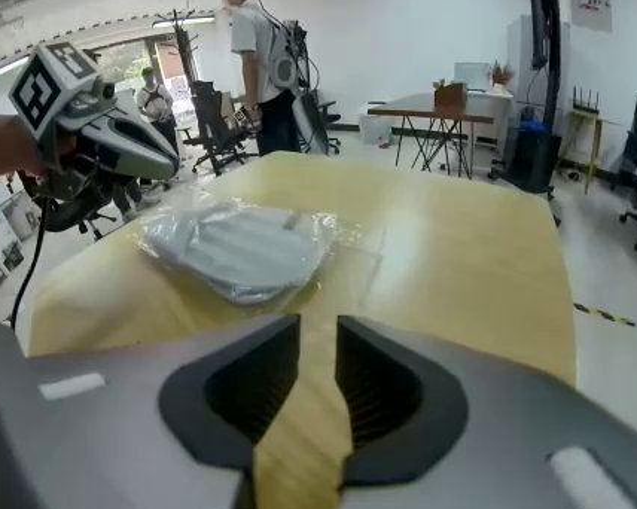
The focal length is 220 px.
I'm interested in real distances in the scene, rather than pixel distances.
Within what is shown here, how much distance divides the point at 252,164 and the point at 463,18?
3256 millimetres

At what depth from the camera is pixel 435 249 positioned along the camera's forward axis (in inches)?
8.99

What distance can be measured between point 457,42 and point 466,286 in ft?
10.889

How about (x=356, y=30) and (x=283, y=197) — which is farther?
(x=356, y=30)

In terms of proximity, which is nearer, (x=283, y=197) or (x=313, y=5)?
(x=283, y=197)

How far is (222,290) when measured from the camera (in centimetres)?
22.1

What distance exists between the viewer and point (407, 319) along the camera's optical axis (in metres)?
0.178

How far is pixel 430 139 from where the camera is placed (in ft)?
8.877

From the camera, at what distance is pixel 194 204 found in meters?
0.379

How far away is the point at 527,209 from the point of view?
24.8 centimetres

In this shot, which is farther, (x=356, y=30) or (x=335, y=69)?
(x=335, y=69)

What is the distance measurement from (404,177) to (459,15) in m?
3.219

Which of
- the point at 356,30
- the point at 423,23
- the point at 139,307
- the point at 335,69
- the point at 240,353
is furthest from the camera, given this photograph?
the point at 335,69

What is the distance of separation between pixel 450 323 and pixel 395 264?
0.256ft

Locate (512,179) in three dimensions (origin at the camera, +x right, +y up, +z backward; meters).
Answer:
(1.742, 0.583, -1.551)

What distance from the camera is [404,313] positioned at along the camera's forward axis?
0.183 metres

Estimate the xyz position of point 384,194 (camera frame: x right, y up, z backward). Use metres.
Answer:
(0.102, 0.090, -0.325)

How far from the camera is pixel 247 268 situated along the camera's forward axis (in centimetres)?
23.4

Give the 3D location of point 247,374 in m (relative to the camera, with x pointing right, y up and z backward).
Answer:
(-0.025, -0.043, -0.077)

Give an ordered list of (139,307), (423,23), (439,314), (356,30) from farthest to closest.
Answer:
(356,30)
(423,23)
(139,307)
(439,314)

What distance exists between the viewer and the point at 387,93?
2.624 m

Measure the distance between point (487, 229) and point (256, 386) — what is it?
0.929 feet

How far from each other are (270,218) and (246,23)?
4.424ft
